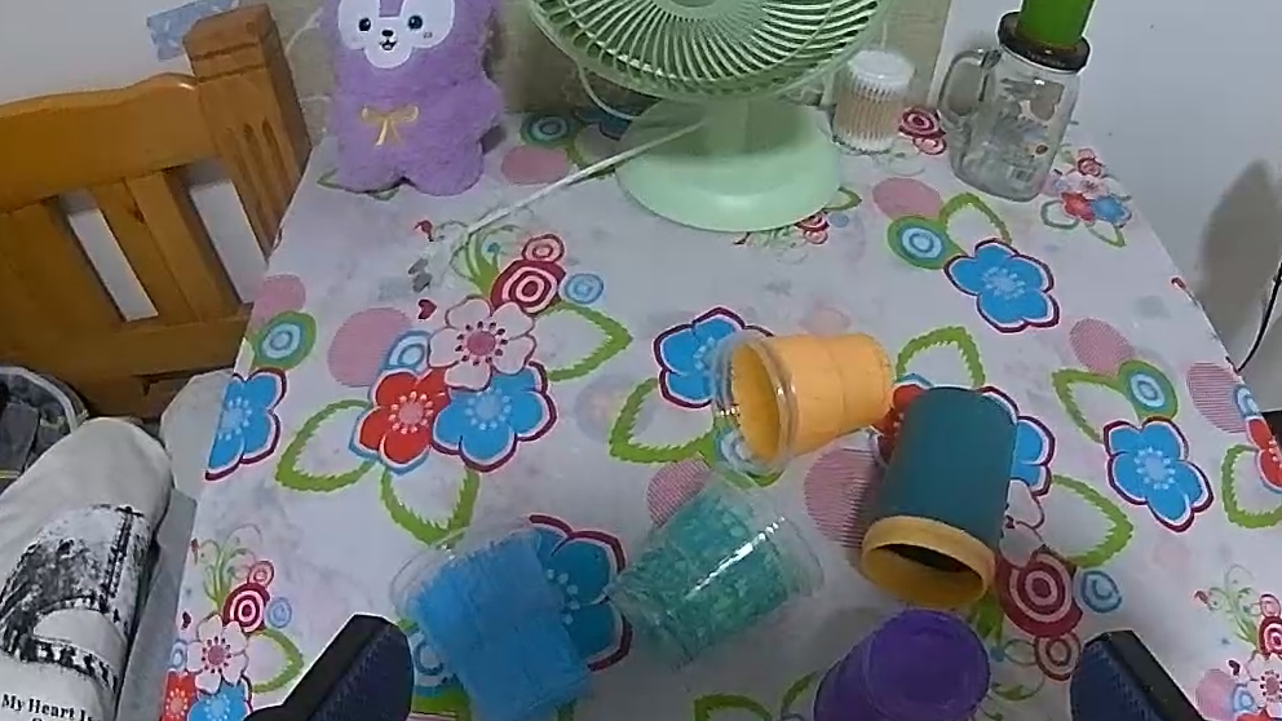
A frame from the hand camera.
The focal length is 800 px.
Operator: Suppose the image is a map with north at the bottom. Is the purple cup at (898, 698) north of the orange cup at (810, 390)?
Robot: Yes
Operator: First claim: the orange cup at (810, 390) is not nearer the camera than the wooden chair at (84, 233). Second claim: the wooden chair at (84, 233) is not nearer the camera than the orange cup at (810, 390). Which is mistaken, the first claim or the second claim?
Robot: The first claim
Operator: Is pulling the green cap at (1055, 8) to the left in the photo a way to move it away from the purple plush toy at (414, 65)?
Robot: No
Operator: Bucketing x into two bins where bin 0 is the left half, which does the small container at (872, 97) fall in, column 1 or column 0?
Robot: Column 1
Operator: Cutting the photo along a vertical line between the wooden chair at (84, 233) and the turquoise beaded cup at (724, 565), which half, right or left, would the wooden chair at (84, 233) end up in?
Robot: Left
Operator: A person faces the camera. To push the blue cup at (504, 633) toward the wooden chair at (84, 233), which way should they slide it, their left or right?
Robot: Right
